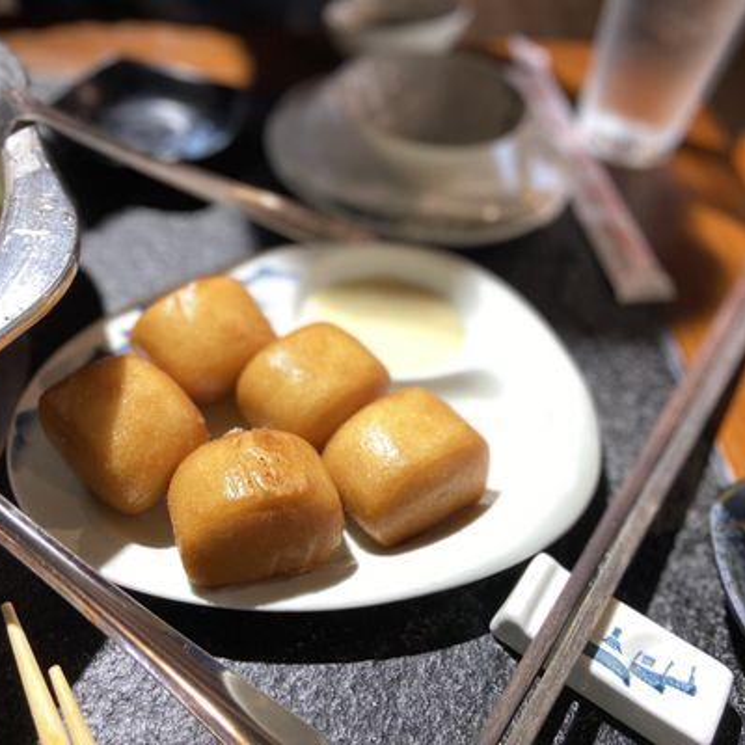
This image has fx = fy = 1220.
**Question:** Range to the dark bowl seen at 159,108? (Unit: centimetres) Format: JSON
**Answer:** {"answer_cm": 57.8}

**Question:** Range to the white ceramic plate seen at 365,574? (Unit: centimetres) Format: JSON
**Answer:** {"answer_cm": 37.6}

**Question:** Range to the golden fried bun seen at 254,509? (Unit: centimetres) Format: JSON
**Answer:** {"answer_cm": 36.0}

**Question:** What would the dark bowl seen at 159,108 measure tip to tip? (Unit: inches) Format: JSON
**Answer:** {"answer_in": 3.3}

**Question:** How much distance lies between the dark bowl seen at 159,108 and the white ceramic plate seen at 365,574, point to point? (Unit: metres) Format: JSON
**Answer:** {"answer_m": 0.290}

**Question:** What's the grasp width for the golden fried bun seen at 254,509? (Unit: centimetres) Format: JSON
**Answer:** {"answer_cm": 5.0}

